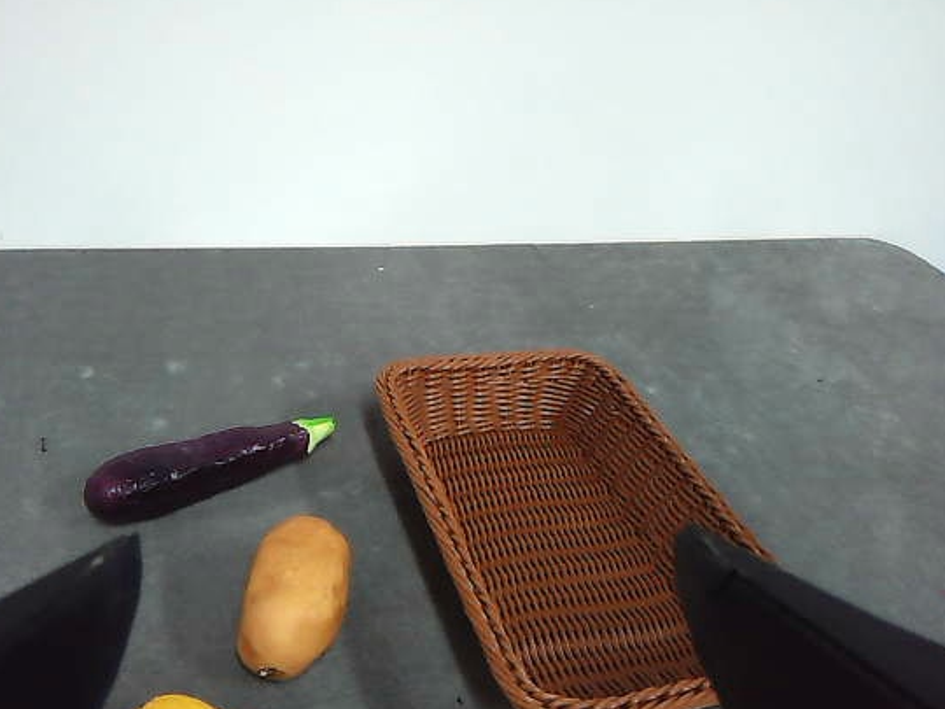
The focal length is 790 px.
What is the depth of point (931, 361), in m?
0.852
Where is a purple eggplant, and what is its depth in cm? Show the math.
Position in the image: (196, 464)
Endpoints: (85, 499), (333, 431)
Size in pixels = sqrt((333 - 85)^2 + (499 - 431)^2) = 257 px
True size ≈ 17.3 cm
Distance from the camera = focal length * true size / size in pixels = 790 * 17.3 / 257 = 53.2 cm
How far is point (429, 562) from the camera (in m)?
0.520
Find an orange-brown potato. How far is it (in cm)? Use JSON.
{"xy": [298, 596], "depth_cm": 41.3}
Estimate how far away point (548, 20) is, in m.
0.761
